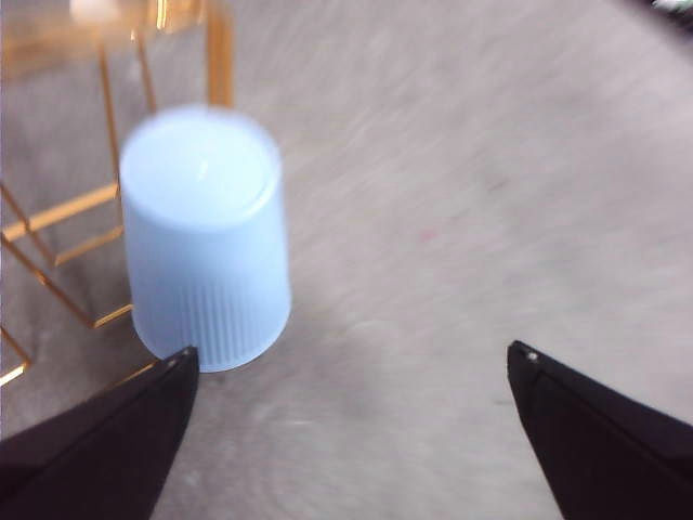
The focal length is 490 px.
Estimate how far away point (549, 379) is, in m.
0.109
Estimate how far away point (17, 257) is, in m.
0.305
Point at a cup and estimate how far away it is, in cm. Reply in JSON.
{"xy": [207, 232], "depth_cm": 17.6}
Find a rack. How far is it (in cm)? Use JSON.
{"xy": [87, 203], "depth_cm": 33.4}
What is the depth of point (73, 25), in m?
0.176
